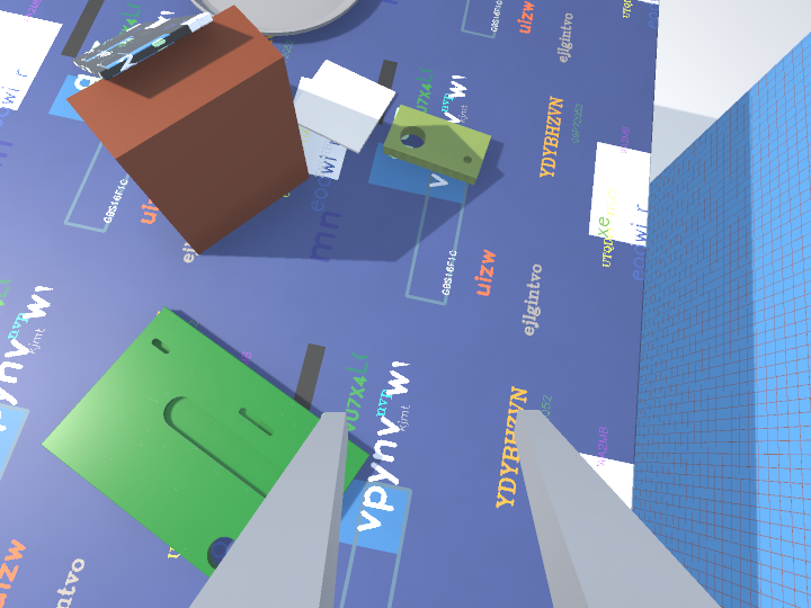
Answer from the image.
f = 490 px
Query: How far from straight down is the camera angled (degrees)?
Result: ~17 degrees
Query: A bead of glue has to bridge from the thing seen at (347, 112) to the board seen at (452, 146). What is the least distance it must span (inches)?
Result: ~0.5in
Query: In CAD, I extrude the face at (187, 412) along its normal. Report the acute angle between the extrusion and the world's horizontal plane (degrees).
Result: ~90 degrees
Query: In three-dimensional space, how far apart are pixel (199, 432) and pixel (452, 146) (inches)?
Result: ~11.8in
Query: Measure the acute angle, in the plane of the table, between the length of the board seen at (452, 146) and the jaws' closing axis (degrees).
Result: ~20 degrees
